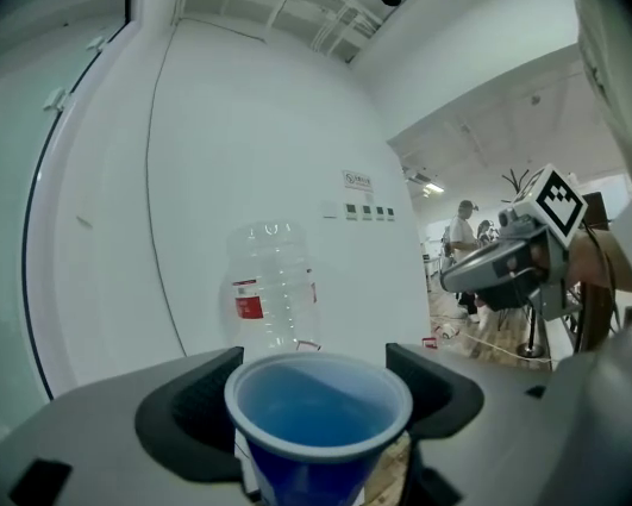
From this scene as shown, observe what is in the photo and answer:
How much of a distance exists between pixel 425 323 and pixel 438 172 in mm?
5413

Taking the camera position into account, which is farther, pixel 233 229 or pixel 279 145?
pixel 279 145

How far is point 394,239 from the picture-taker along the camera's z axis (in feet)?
3.95

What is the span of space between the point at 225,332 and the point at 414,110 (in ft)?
6.32

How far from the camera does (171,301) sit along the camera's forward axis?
48.0 centimetres

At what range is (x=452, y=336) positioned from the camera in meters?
1.11

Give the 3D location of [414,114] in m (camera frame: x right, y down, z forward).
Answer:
(0.801, -1.120, 1.157)

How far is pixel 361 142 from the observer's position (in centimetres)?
120.8

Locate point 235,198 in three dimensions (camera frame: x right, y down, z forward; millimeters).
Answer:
(-319, -221, 661)

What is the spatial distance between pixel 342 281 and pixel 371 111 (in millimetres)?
1641

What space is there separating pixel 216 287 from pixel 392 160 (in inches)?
63.69

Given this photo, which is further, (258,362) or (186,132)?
(186,132)

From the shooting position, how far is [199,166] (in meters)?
0.59

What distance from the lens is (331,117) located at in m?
1.08

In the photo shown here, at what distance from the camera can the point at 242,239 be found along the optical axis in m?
0.44

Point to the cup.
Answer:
(317, 433)

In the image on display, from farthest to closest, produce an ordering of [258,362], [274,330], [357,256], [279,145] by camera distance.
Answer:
[357,256], [279,145], [274,330], [258,362]

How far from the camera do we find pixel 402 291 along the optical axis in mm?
1173
